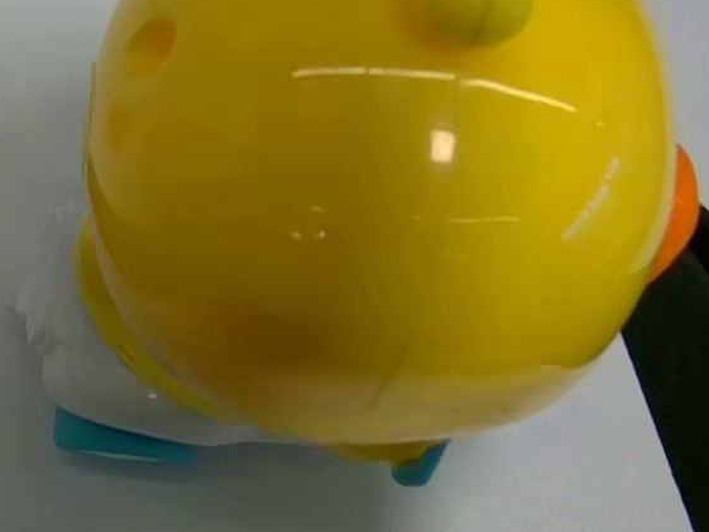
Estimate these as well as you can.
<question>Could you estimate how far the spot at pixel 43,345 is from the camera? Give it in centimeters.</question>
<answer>Approx. 12.8 centimetres.</answer>
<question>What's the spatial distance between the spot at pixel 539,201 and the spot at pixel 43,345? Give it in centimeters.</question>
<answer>Approx. 8.8 centimetres.</answer>
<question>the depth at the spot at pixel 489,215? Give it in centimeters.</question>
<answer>Approx. 7.1 centimetres.</answer>
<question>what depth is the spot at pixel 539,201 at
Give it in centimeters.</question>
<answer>Approx. 7.2 centimetres.</answer>
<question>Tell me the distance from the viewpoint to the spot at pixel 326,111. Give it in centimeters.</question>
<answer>Approx. 6.8 centimetres.</answer>
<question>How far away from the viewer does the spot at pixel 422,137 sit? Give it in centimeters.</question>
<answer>Approx. 6.9 centimetres.</answer>
